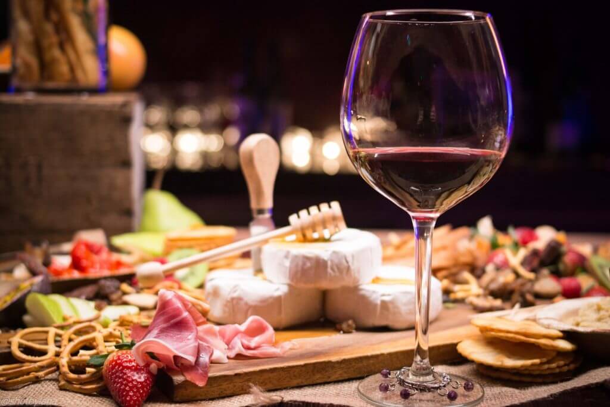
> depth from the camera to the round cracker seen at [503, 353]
It's about 68.9cm away.
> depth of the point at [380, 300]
It's about 75.3cm away.
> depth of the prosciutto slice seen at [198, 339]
It's about 68.6cm away.
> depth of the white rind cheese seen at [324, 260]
It's about 74.1cm away.
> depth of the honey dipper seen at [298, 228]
It's about 77.1cm away.
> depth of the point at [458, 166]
It's about 62.7cm away.
